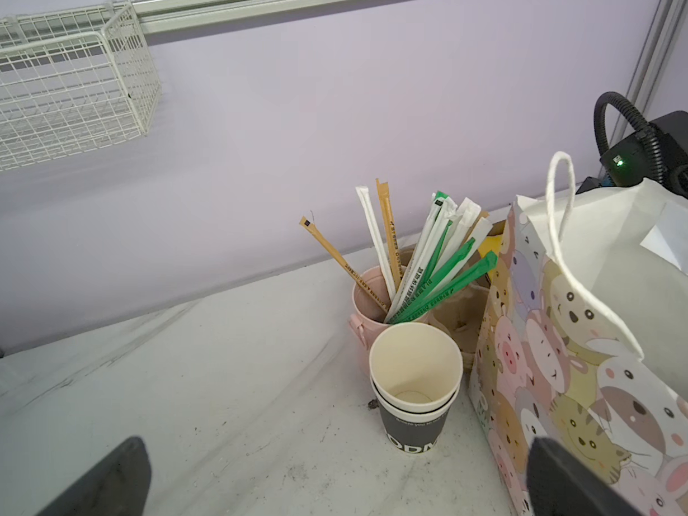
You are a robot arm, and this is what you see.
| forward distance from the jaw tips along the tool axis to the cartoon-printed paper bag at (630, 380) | 0.082 m. |
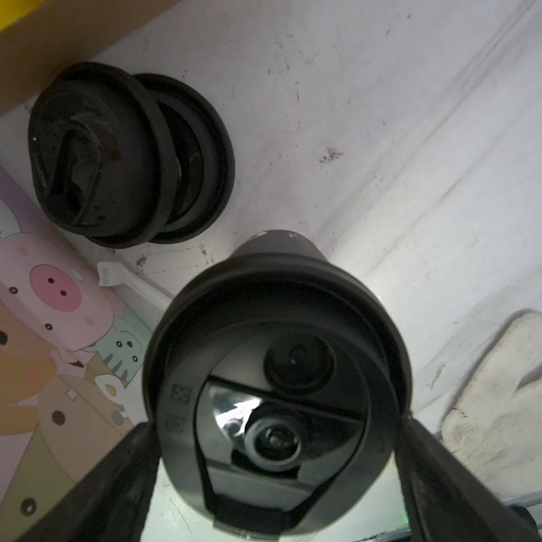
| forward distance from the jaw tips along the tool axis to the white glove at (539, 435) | 0.086 m. |
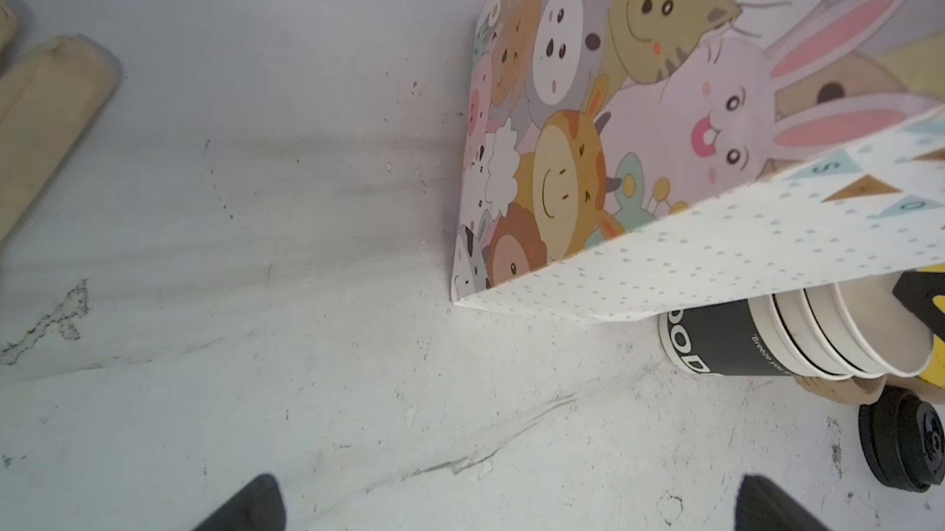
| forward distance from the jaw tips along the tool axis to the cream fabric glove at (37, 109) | 0.155 m. |
